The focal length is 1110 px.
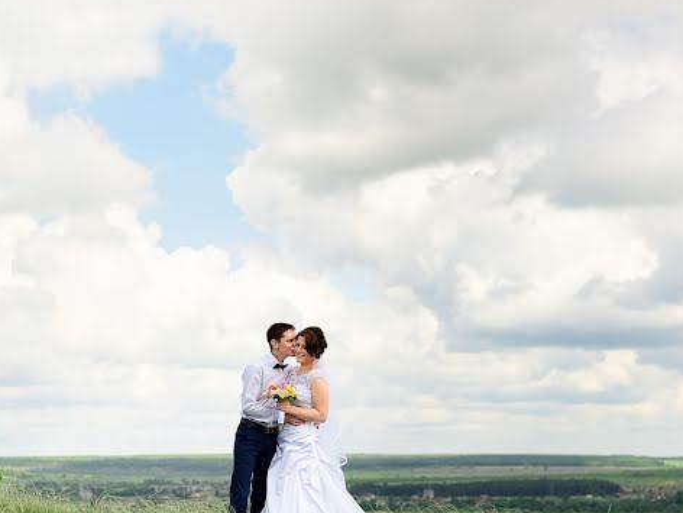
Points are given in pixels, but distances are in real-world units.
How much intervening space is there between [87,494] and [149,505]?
1271 millimetres

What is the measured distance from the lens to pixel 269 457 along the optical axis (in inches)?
589

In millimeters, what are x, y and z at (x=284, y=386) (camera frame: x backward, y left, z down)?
(-14360, 742, 1676)

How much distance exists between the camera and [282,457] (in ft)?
47.6

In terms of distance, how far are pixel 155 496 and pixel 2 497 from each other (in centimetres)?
232

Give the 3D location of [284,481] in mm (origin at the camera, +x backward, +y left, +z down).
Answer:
(-14263, 736, 2881)

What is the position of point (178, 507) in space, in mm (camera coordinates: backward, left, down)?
(-15225, 2233, 3443)

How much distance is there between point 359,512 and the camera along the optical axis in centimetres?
1422

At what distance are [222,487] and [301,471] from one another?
16.1ft

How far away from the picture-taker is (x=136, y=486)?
63.3ft

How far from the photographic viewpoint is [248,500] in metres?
14.6

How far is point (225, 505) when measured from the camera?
1497 cm

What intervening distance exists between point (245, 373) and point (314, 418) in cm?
112

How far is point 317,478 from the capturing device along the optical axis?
14.2 metres

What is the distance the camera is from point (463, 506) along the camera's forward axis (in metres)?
16.8

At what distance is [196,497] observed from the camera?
1612 cm
